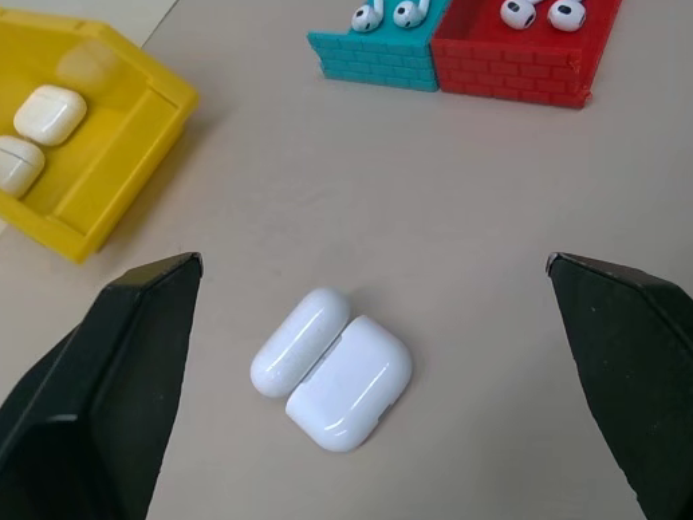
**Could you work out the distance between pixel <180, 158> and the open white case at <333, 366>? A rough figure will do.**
174 millimeters

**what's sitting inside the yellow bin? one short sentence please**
two small white rounded cases are in the yellow bin.

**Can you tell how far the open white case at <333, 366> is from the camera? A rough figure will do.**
202 millimeters

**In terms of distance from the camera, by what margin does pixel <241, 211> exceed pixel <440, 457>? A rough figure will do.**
84 millimeters

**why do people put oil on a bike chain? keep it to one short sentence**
oil cuts down friction and wear and helps keep the chain from rusting.

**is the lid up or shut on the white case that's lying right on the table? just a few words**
flipped open

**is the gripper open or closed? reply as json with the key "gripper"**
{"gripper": "open"}

